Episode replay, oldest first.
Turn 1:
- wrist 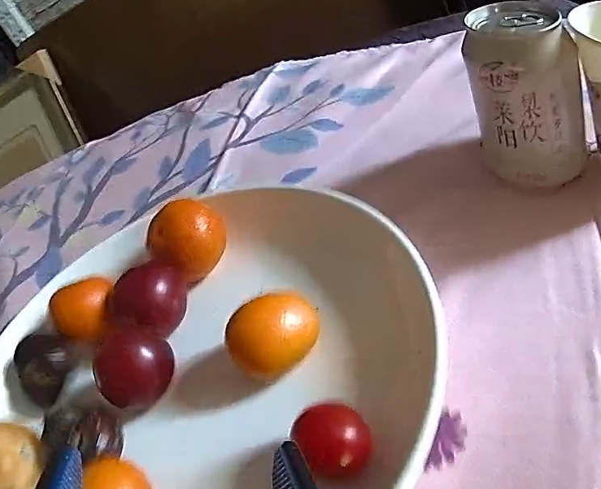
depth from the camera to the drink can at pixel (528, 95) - 22.5cm.
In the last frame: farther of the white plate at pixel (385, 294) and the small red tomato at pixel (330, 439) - The white plate.
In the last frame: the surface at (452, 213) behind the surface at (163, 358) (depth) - 5.2cm.
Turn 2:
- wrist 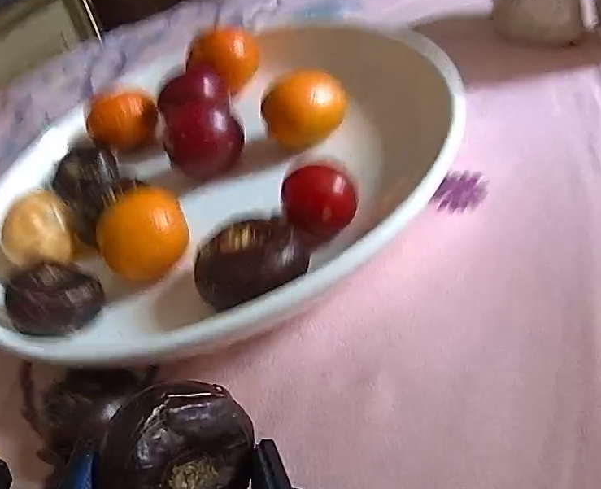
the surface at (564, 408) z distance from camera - 12.7cm.
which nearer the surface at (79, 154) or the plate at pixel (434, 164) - The plate at pixel (434, 164).
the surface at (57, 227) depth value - 21.4cm.
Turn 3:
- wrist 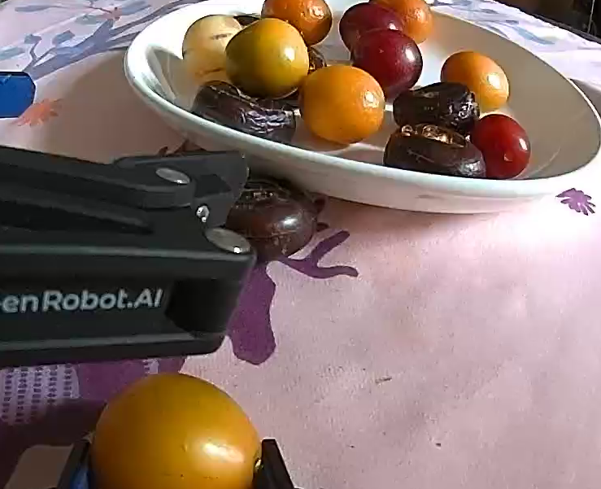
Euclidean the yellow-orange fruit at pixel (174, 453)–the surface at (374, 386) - 7.1cm.
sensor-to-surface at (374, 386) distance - 14.5cm.
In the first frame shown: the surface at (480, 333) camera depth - 20.6cm.
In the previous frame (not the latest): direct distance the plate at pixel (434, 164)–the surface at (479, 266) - 4.0cm.
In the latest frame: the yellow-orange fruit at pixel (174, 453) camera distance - 9.3cm.
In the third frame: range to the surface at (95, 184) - 7.5cm.
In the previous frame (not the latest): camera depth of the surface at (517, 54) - 26.9cm.
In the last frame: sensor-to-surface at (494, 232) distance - 20.3cm.
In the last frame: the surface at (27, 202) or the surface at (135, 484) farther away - The surface at (135, 484).
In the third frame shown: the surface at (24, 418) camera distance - 12.4cm.
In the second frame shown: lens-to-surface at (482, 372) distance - 14.4cm.
